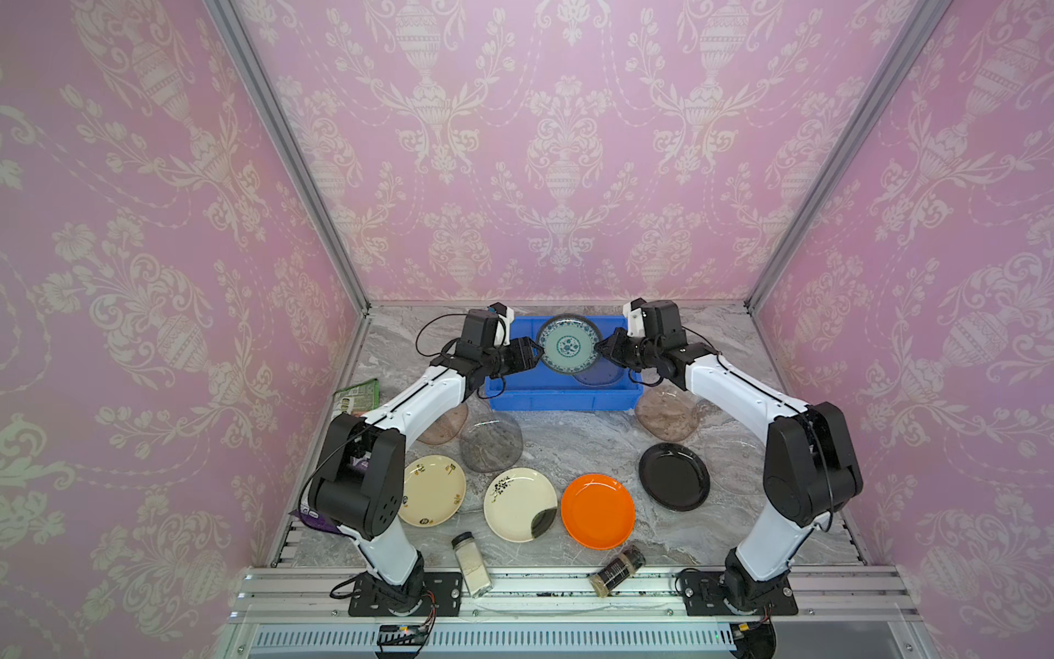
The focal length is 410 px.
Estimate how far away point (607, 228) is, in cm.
106.8
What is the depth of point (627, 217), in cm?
104.3
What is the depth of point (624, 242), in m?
1.101
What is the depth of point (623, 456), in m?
0.932
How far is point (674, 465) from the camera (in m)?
0.894
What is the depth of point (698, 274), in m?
1.196
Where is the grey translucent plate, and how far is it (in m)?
(491, 441), 0.956 m
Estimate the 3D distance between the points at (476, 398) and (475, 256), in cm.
40.0
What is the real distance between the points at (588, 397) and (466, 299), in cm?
52.5
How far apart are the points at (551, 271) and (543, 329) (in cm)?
30.0
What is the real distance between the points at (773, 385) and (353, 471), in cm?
100.3
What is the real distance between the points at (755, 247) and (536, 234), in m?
0.601
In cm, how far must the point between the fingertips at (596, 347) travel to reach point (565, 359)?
7.6
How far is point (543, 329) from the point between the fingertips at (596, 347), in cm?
12.8
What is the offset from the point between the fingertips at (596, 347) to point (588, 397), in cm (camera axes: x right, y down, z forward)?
-1.1, 12.0, 5.8
